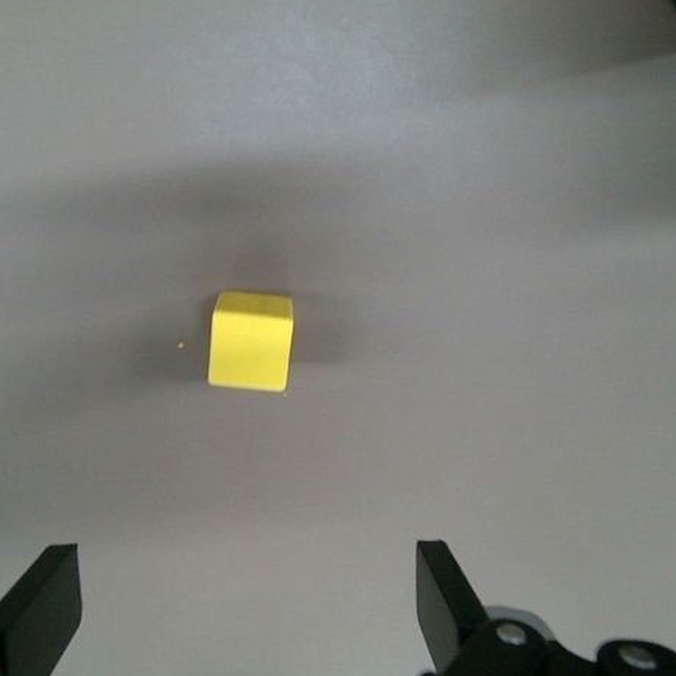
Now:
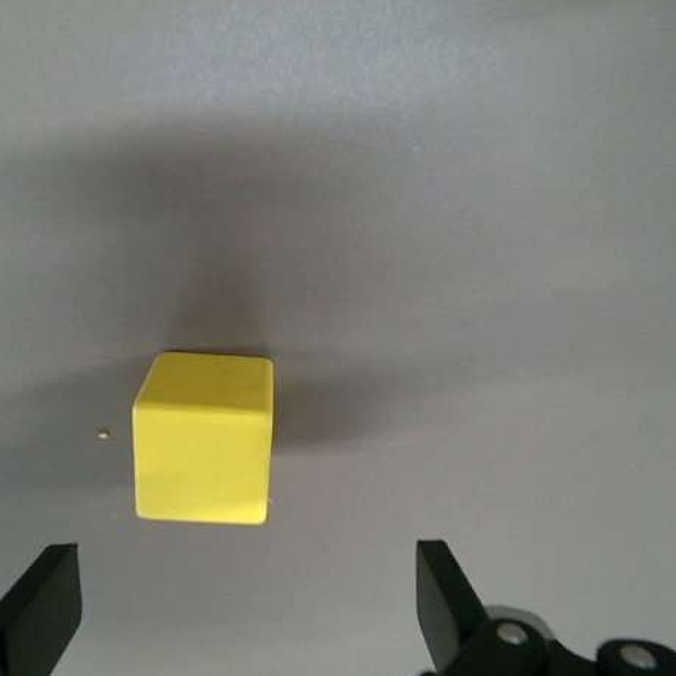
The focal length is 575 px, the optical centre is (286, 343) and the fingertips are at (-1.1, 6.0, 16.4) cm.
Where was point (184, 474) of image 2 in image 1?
[239, 355]
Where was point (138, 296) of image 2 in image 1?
[209, 256]
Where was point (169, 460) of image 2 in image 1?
[231, 346]
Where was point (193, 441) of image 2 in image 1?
[246, 335]
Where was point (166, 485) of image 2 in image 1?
[227, 362]
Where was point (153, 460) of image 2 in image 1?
[220, 346]
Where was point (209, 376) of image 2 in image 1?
[255, 300]
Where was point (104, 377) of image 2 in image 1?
[184, 305]
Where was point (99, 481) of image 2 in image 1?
[177, 374]
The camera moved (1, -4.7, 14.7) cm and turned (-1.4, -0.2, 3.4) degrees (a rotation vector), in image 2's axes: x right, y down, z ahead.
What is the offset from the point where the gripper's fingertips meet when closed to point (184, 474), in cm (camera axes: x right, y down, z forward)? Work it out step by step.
In image 1: (239, 355)
Lens distortion: small
With the camera's turn undone = (239, 355) rotated by (1.4, 0.2, -3.4) degrees = (241, 344)
Shift in y = 344 − 474 = -130 px
Pixels from centre = 344 − 343 = 1 px
Depth = (focal length × move down − pixels from centre × move ahead) ÷ shift = (575 × (-4.7) − 1 × 14.7) ÷ (-130) = (-2702.5 − 14.7) ÷ (-130) = -2717.2 ÷ (-130) = 20.9 cm
Right of the camera = (x − centre x) × depth ÷ focal length = (184 − 286) × 20.9 ÷ 575 = -3.7 cm
Down from the camera = (y − centre y) × depth ÷ focal length = (474 − 343) × 20.9 ÷ 575 = 4.8 cm
From the fingertips = (right, down, depth) − fingertips = (-3.7, 4.8, 20.9) − (-1.1, 6.0, 16.4) = (-2.6, -1.2, 4.5) cm
Would closing now pinch that exact spot? no
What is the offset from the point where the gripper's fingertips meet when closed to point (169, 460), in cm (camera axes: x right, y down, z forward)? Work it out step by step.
In image 1: (231, 346)
Lens distortion: small
With the camera's turn undone = (231, 346) rotated by (1.4, 0.2, -3.4) degrees = (233, 335)
Shift in y = 335 − 460 = -125 px
Pixels from centre = 335 − 343 = -8 px
Depth = (focal length × move down − pixels from centre × move ahead) ÷ shift = (575 × (-4.7) − (-8) × 14.7) ÷ (-125) = (-2702.5 − (-117.6)) ÷ (-125) = -2584.9 ÷ (-125) = 20.7 cm
Right of the camera = (x − centre x) × depth ÷ focal length = (169 − 286) × 20.7 ÷ 575 = -4.2 cm
Down from the camera = (y − centre y) × depth ÷ focal length = (460 − 343) × 20.7 ÷ 575 = 4.2 cm
From the fingertips = (right, down, depth) − fingertips = (-4.2, 4.2, 20.7) − (-1.1, 6.0, 16.4) = (-3.1, -1.8, 4.3) cm
Would closing now pinch that exact spot? no
